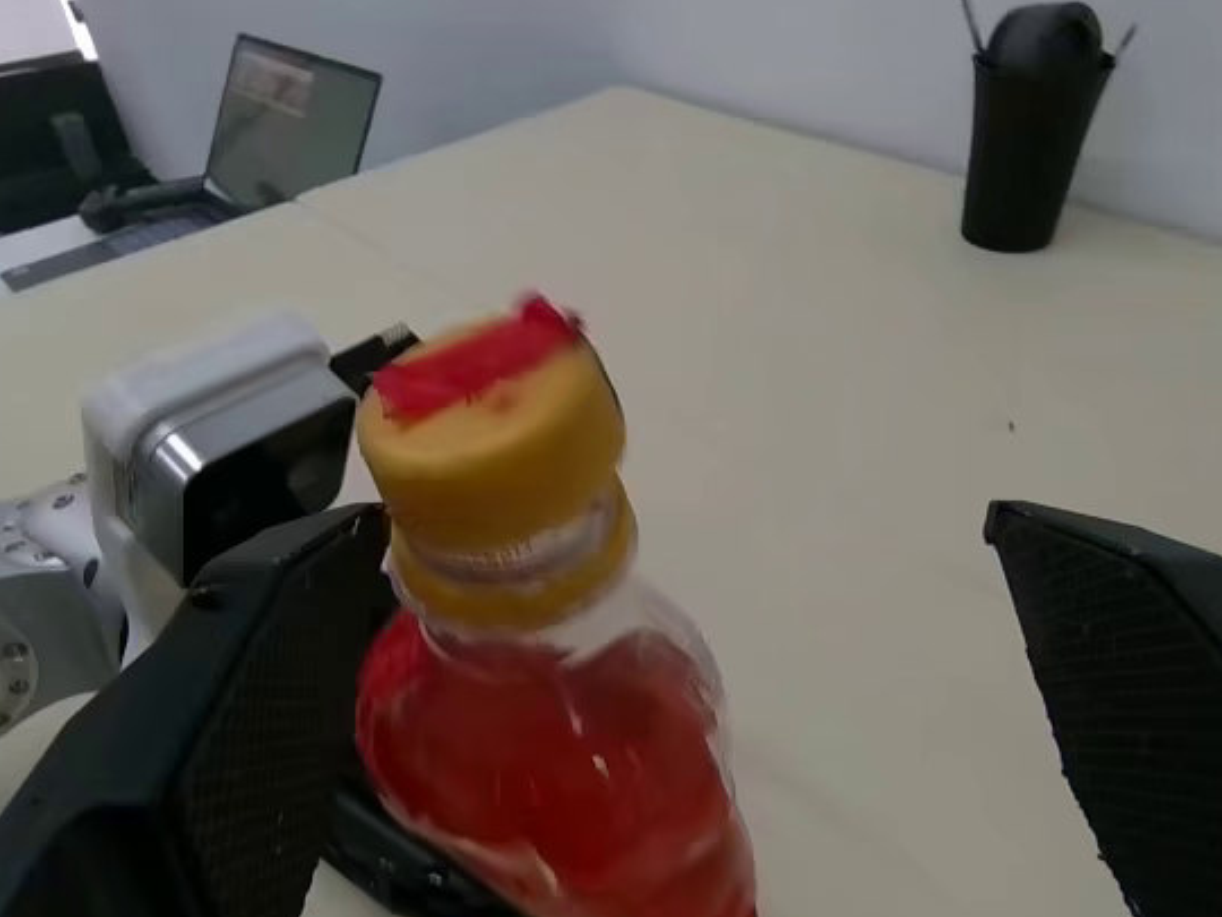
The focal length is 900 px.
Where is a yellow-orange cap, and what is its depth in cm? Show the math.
Location: (510, 460)
Edge pixels: (378, 485), (620, 418)
Size in the image = √((620 − 378)² + (485 − 418)²) = 251 px
Physical size ≈ 2.8 cm
Depth = focal length × physical size / size in the image = 900 × 2.8 / 251 = 10.0 cm
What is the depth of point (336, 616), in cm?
8.7
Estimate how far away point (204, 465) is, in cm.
15.5
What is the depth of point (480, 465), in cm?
9.3
